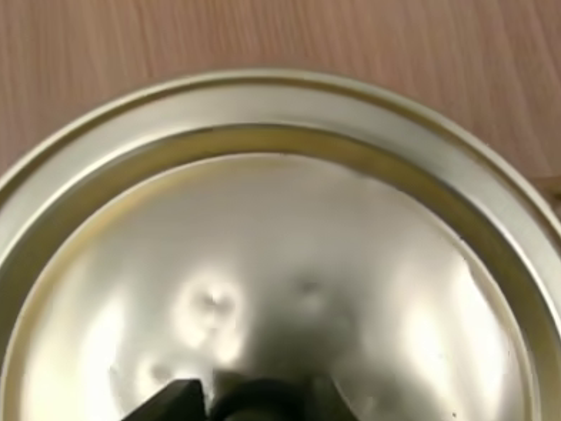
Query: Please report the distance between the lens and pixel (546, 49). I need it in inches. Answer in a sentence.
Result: Pixel (546, 49) is at a depth of 7.5 inches.
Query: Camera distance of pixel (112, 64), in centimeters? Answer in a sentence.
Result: Pixel (112, 64) is at a depth of 21.1 centimeters.
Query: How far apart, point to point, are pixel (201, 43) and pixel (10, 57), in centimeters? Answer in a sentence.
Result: The distance from pixel (201, 43) to pixel (10, 57) is 7.3 centimeters.
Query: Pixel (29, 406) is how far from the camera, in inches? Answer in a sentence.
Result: The camera sees pixel (29, 406) at a depth of 6.0 inches.
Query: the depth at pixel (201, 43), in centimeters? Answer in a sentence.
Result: The depth of pixel (201, 43) is 20.7 centimeters.
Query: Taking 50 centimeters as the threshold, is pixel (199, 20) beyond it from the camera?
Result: No.
